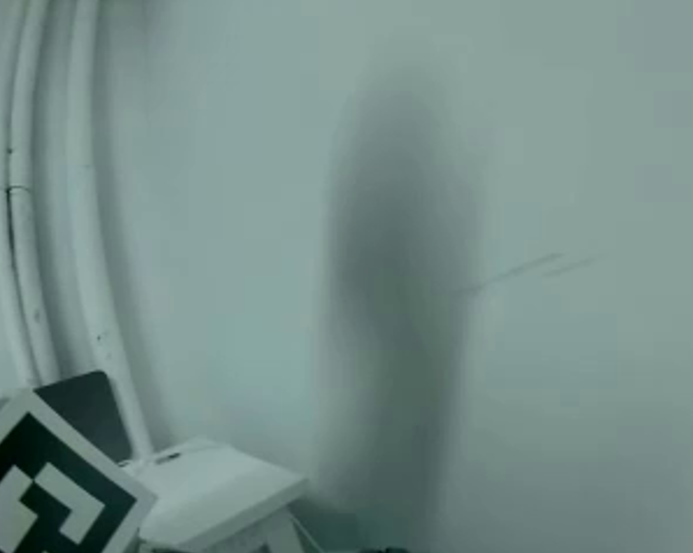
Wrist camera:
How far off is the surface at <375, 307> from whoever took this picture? 0.471 m
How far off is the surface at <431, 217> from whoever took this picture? 0.399 m
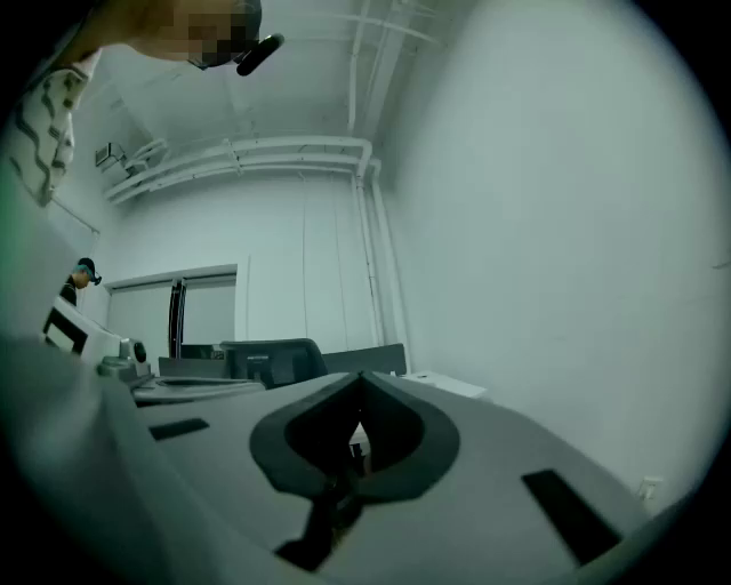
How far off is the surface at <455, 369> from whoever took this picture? 1.060 m
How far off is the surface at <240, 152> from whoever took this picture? 1.236 m
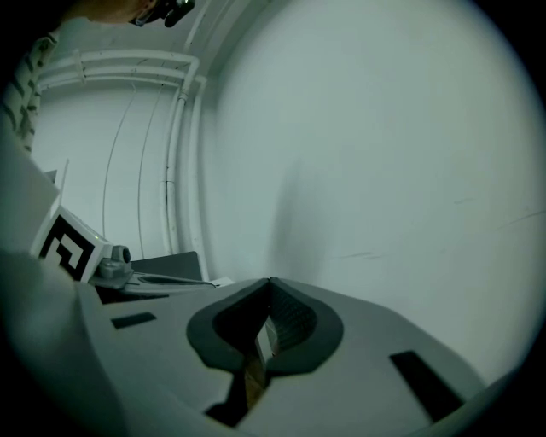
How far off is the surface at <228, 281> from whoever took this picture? 0.849 m
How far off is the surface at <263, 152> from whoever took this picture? 0.596 m
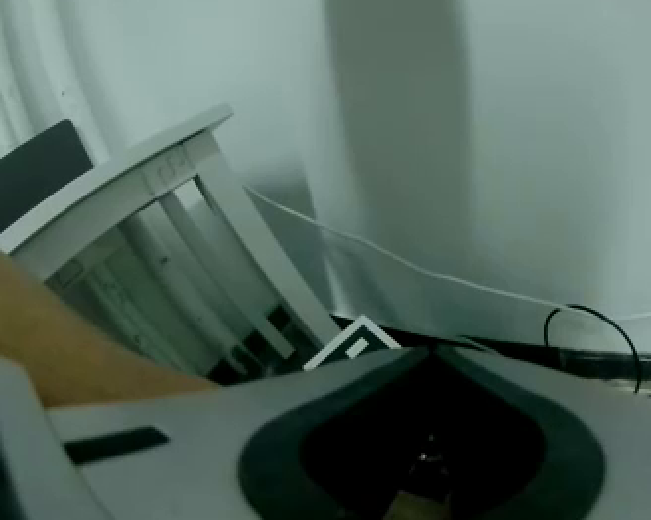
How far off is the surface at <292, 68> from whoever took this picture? 0.455 m
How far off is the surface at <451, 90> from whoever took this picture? 0.305 m
